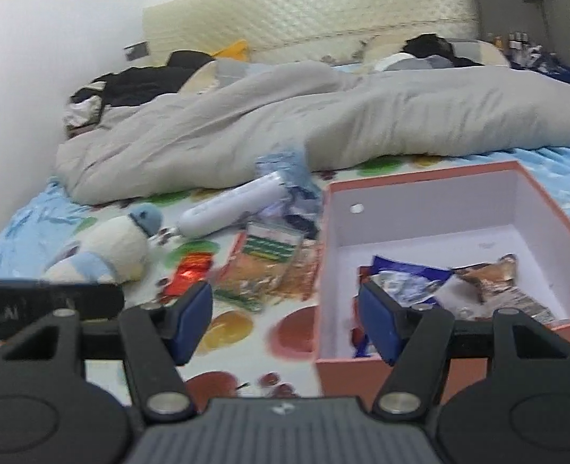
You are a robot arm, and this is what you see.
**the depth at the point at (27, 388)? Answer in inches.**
Around 2.1 inches

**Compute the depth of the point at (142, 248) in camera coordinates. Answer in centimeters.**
Around 65.5 centimeters

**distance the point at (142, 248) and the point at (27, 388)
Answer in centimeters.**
Around 63.3 centimeters

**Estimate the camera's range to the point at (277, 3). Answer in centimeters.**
Around 178.0 centimeters

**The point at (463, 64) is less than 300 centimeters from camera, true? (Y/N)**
Y

